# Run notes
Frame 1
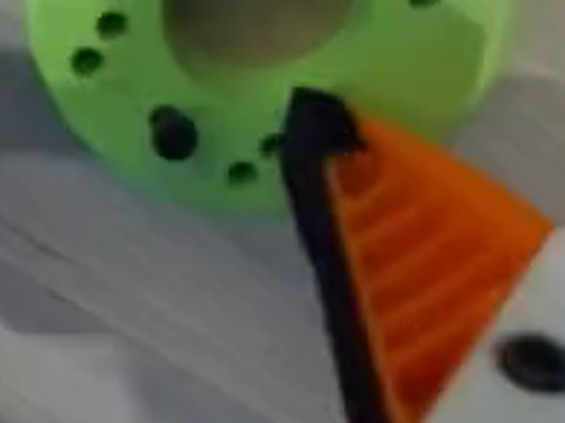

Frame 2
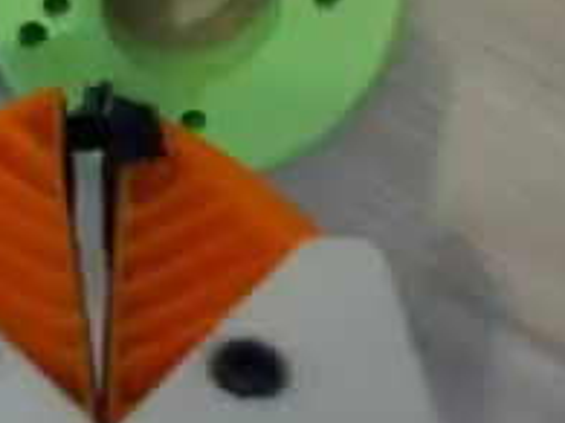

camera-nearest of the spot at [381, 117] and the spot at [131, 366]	The spot at [131, 366]
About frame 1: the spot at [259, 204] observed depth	21.3 centimeters
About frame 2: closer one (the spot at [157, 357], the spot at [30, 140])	The spot at [157, 357]
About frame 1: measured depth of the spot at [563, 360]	15.7 centimeters
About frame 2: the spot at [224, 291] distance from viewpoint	15.5 centimeters
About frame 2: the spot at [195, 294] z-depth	15.4 centimeters
